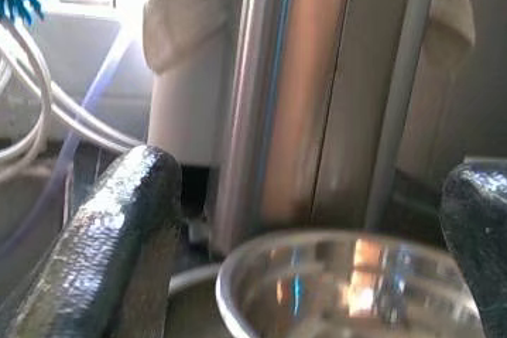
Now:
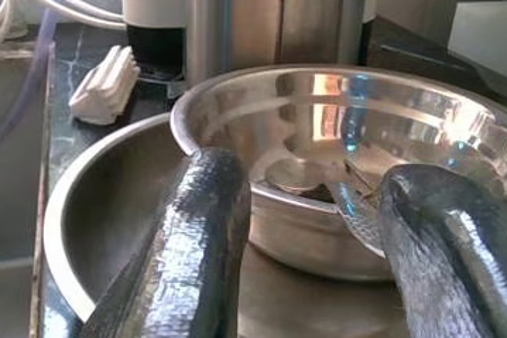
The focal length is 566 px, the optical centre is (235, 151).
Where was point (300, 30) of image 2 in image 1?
[333, 191]
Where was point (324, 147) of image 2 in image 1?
[361, 322]
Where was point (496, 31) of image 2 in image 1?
hidden
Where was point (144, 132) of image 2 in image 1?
[184, 292]
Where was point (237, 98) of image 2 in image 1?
[277, 261]
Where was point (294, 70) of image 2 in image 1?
[333, 235]
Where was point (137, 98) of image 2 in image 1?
hidden
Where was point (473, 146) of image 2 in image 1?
out of view
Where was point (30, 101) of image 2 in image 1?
[40, 218]
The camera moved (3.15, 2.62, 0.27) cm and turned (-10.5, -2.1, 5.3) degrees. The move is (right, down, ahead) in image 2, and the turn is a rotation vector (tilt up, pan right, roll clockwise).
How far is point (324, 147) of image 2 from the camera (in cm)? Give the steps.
Same point in image 1: (361, 322)
Lens distortion: small
Corrected for the turn = (361, 322) rotated by (10.5, 2.1, -5.3) degrees = (388, 202)
Shift in x = 388 - 324 = 64 px
Pixels from centre = 388 - 235 = 153 px
Depth = (focal length · move right - pixels from centre · move ahead) / shift = (566 · 3.15 - 153 · 0.27) / 64 = (1782.9 - 41.31) / 64 = 1741.59 / 64 = 27.2 cm
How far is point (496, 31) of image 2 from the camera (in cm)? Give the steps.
Same point in image 1: hidden, so can't triangulate
Estimated depth ≈ 52.6 cm
